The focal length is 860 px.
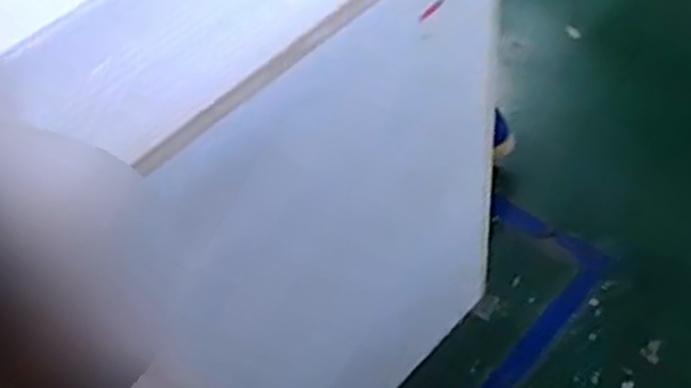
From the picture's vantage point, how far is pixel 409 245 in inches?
53.59

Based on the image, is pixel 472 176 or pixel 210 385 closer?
pixel 210 385

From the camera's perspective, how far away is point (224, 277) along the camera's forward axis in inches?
42.03

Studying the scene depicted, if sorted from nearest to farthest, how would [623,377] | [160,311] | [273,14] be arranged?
[273,14] → [160,311] → [623,377]

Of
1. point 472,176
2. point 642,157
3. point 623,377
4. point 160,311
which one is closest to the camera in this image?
point 160,311

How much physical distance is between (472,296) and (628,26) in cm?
105.8

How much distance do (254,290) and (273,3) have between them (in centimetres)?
40.2

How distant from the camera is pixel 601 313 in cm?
167.6

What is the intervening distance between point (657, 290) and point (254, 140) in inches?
42.39

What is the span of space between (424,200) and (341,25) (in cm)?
45.7

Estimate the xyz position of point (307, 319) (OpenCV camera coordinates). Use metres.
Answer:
(-0.055, 0.186, 1.282)

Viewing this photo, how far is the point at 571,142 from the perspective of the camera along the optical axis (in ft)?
6.760

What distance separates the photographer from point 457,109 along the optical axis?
3.990 feet

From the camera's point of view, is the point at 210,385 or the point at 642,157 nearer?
the point at 210,385

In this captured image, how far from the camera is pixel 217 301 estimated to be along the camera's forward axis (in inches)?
42.78

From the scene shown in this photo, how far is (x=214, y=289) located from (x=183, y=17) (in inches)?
14.65

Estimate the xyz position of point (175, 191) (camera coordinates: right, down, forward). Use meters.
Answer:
(-0.168, -0.001, 0.892)

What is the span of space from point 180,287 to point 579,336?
3.049 feet

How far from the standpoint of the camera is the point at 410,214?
1.309m

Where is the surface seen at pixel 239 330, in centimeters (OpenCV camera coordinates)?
(-14.0, 18.3, 116.6)

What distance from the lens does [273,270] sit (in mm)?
1137

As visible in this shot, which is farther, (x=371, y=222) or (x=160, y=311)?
(x=371, y=222)

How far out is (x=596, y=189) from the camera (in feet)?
6.303
